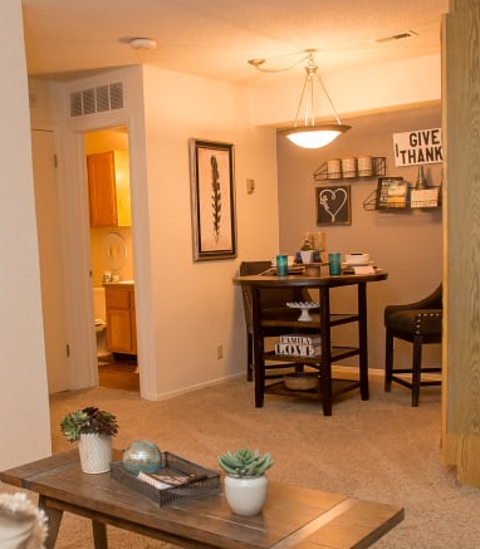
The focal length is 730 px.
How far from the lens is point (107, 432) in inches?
94.1

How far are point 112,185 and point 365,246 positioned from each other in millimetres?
2472

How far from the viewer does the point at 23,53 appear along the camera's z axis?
3772mm

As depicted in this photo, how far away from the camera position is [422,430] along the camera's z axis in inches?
173

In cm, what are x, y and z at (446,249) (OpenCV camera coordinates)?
(95, -11, 347)

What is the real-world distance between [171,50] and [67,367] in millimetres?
2610

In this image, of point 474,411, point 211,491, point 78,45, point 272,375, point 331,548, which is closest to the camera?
point 331,548

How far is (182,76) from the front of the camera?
225 inches

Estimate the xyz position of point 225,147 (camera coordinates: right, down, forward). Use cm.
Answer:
(-12, -104, 613)

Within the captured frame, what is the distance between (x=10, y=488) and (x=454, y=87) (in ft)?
9.21

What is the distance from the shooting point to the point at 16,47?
3733mm

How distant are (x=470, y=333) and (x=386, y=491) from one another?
0.82 m

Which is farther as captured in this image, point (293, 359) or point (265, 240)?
point (265, 240)

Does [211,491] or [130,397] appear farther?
[130,397]

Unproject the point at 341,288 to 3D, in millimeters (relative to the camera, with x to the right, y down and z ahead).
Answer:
(866, 125, 6398)

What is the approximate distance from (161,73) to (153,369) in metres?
2.20

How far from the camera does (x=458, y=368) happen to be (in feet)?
11.4

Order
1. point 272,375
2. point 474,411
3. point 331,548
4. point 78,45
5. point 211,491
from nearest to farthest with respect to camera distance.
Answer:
1. point 331,548
2. point 211,491
3. point 474,411
4. point 78,45
5. point 272,375

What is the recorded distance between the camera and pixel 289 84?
6.21 metres

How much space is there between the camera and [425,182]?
593 cm

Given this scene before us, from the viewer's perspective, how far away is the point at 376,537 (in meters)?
1.89

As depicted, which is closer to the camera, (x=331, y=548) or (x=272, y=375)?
(x=331, y=548)

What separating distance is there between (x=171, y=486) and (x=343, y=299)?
14.6ft
